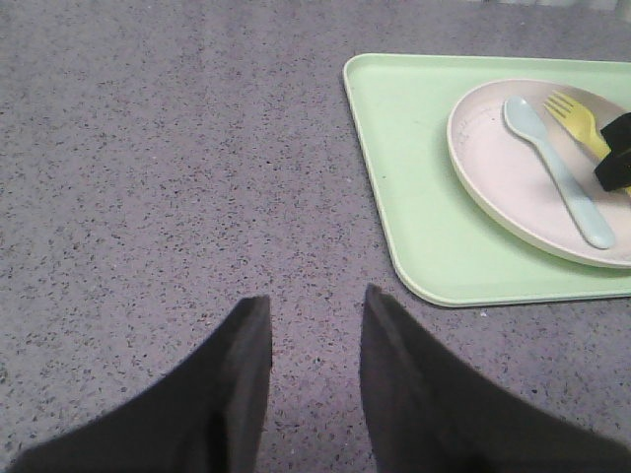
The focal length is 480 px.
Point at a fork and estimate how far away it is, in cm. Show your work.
Location: (575, 117)
Edge pixels: (569, 134), (591, 112)
Span in the image = √((591 − 569)² + (134 − 112)²) = 31 px
True span ≈ 2.8 cm
Distance from the camera = focal length × true span ÷ span in the image = 480 × 2.8 ÷ 31 = 43.4 cm
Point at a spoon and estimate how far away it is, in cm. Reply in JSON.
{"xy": [523, 118], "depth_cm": 42.2}
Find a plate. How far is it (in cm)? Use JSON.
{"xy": [500, 169], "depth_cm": 39.1}
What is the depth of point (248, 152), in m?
0.375
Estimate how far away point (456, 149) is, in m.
0.390
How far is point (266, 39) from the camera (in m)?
0.477
